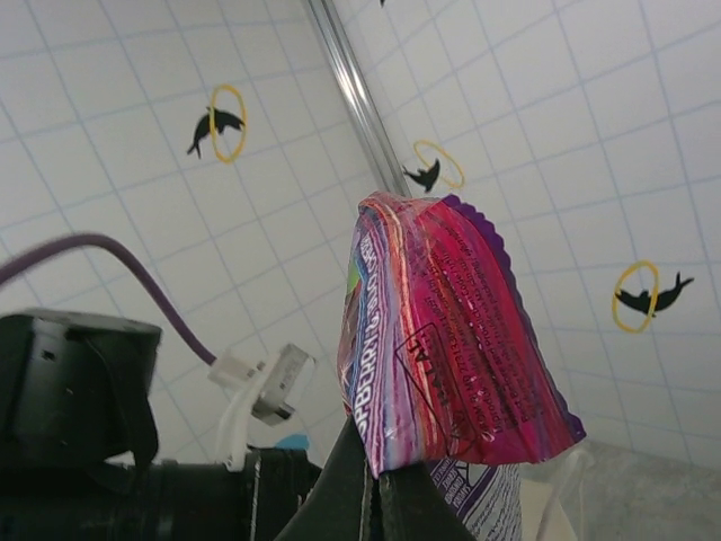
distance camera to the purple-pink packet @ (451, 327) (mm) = 79
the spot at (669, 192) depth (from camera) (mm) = 480
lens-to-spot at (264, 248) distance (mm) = 648
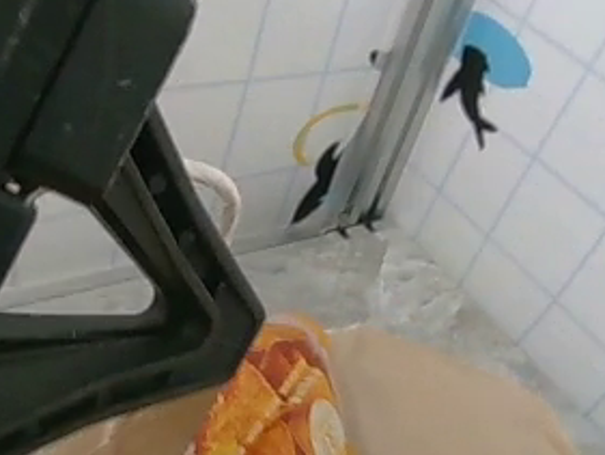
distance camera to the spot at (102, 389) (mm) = 114
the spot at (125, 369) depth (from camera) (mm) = 119
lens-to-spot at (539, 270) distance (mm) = 666
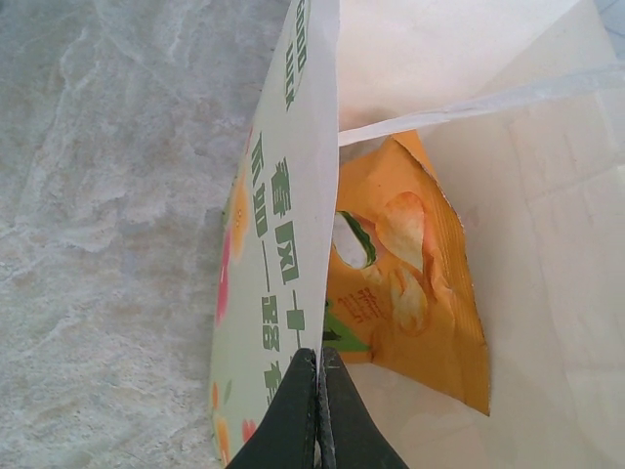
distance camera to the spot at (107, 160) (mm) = 332
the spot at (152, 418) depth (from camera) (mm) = 285
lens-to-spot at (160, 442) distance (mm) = 283
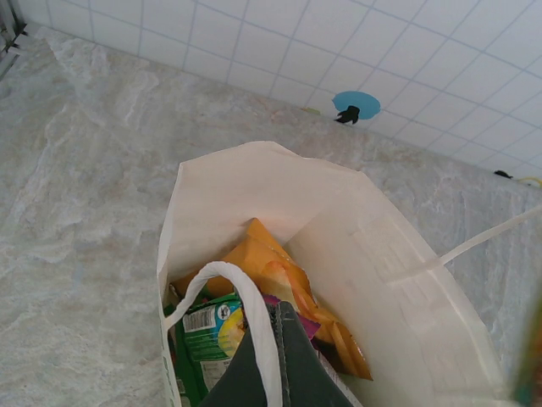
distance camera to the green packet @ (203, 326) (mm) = 265
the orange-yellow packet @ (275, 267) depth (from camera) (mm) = 277
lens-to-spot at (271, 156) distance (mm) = 189
